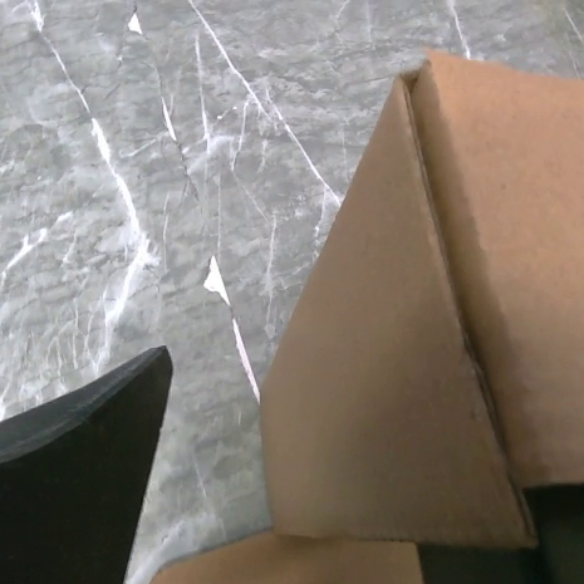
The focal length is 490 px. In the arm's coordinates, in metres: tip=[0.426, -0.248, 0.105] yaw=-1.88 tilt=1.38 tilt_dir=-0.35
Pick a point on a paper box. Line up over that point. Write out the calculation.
Paper box: at (550, 251)
Going straight down, the gripper lands at: (248, 431)
Offset right in the image ≈ 0.022 m
Offset up in the image ≈ -0.018 m, after correcting for the viewing angle (in raw pixels, the point is above the landing spot)
Image right, in the arm's axes = (cos(yaw), sin(yaw)) = (cos(-1.88), sin(-1.88)) = (-0.304, -0.953)
Image up, in the arm's axes = (-sin(yaw), cos(yaw)) = (0.953, -0.304)
Move = offset right × image right + offset up × image up = 0.022 × (-0.304, -0.953) + (-0.018) × (0.953, -0.304) = (-0.024, -0.015) m
Target = tip + move = (0.426, -0.248) + (-0.024, -0.015) = (0.402, -0.263) m
Length of the move = √((-0.024)² + (-0.015)²) = 0.028 m
Lined up already (within 0.02 m)? 0.028 ≥ 0.02, so no
